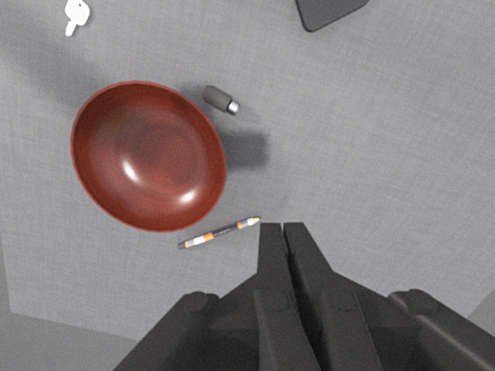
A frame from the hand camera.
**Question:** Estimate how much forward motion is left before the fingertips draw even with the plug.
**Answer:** About 21.8 cm

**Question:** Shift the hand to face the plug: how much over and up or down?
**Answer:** 4.4 cm to the left; 4.7 cm up

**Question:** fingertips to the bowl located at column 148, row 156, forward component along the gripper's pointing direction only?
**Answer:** About 23.7 cm

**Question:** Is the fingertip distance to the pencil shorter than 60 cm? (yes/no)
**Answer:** Yes

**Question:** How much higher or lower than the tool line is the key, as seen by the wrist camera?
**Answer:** 13.9 cm up

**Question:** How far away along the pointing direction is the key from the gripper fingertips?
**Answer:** About 24.3 cm

